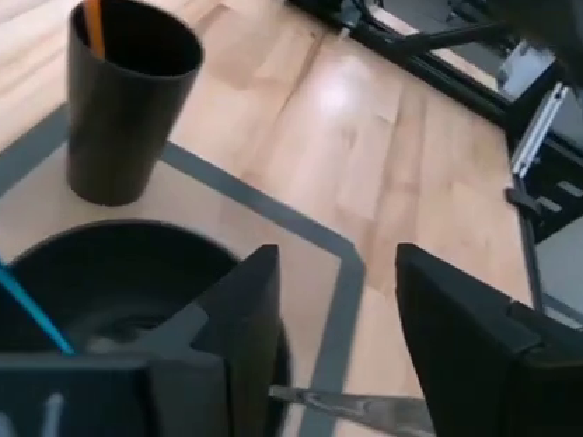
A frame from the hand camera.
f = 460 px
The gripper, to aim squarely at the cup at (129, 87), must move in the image up.
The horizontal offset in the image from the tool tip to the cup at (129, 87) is 10.3 cm to the left.
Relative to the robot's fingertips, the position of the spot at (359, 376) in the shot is lower.
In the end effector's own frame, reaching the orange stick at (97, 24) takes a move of 13.0 cm to the left, 5.6 cm up and 18.7 cm forward.
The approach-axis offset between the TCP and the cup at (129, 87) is 15.4 cm.
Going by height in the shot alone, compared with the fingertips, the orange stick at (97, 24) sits higher.
